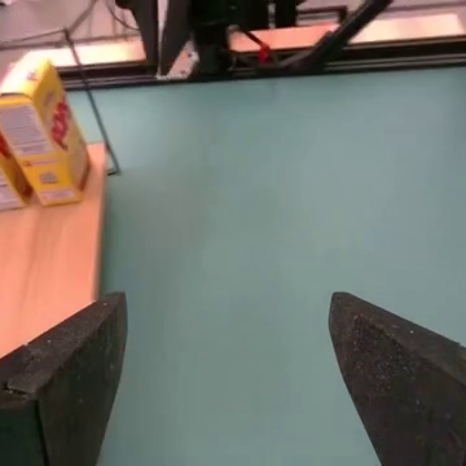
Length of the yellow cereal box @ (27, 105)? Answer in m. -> I'd guess 0.134 m.
